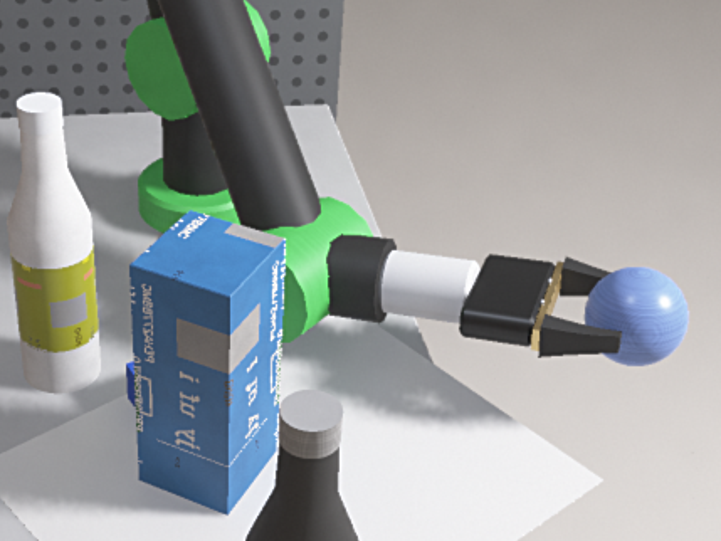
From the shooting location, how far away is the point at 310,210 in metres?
0.958

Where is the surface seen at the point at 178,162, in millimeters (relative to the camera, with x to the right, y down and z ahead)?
(-162, -97, 1090)

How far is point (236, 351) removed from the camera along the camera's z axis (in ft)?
2.489

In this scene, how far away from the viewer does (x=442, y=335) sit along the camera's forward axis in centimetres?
227.6

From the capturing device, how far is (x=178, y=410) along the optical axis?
795 millimetres

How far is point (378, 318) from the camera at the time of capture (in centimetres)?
95.3

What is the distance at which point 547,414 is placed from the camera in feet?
6.928

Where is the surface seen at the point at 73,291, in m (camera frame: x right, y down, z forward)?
(-0.208, 0.015, 0.875)

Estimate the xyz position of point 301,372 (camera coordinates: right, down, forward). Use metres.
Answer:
(-0.046, 0.080, 0.963)

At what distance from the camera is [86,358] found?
0.916m

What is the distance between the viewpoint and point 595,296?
0.899 m

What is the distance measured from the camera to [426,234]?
2.561m

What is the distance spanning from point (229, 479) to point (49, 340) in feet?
0.608
